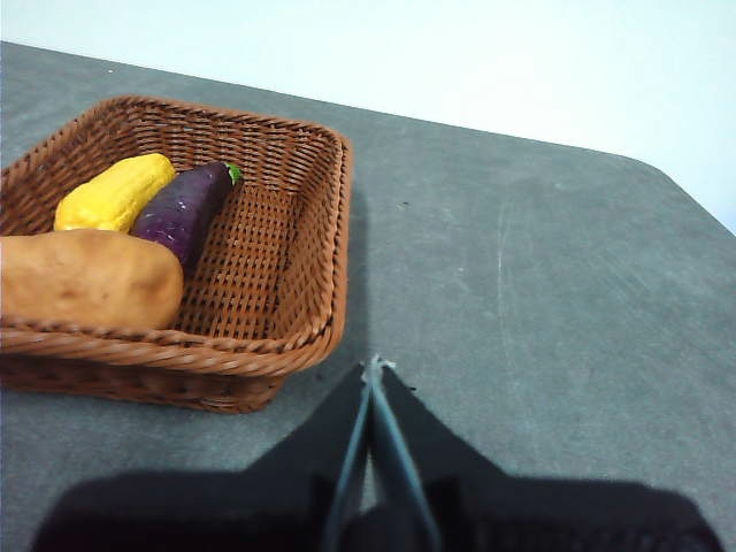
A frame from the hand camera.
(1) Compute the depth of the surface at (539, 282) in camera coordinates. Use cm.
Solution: It's about 41.3 centimetres away.
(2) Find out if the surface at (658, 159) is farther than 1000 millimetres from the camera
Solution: no
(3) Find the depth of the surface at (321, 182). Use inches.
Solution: About 15.8 inches from the camera.
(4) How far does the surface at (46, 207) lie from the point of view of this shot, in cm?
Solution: The depth is 29.7 centimetres.
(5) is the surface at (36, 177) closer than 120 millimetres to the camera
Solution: no
